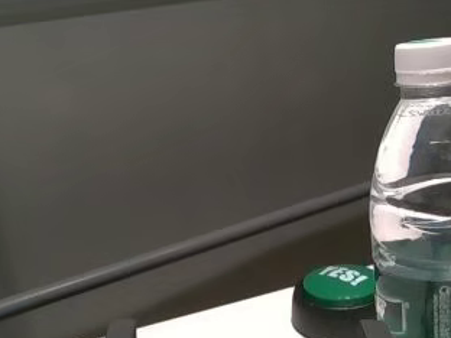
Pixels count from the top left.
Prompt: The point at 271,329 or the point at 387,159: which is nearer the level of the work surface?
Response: the point at 271,329

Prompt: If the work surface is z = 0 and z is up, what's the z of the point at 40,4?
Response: approx. 0.298 m

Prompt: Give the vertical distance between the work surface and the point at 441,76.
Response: approx. 0.214 m

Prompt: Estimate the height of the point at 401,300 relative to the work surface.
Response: approx. 0.110 m

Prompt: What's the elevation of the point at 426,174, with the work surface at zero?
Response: approx. 0.171 m

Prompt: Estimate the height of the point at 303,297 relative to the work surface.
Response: approx. 0.031 m

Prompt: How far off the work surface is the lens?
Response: approx. 0.249 m

